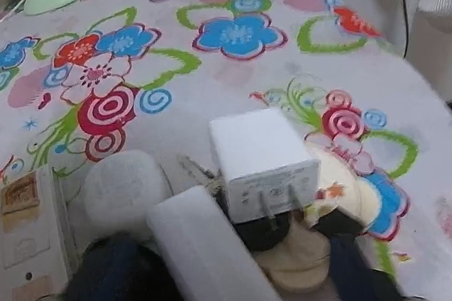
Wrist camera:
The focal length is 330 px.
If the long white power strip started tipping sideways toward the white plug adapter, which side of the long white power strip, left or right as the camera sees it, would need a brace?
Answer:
Right
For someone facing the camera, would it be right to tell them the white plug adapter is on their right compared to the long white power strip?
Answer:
No
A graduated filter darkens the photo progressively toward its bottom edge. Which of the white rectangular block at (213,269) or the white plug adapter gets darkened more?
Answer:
The white rectangular block
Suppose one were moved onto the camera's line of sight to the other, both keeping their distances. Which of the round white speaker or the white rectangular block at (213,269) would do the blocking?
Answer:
The white rectangular block
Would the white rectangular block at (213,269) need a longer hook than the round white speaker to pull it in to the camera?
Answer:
No
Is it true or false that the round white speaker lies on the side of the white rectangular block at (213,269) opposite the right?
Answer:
True
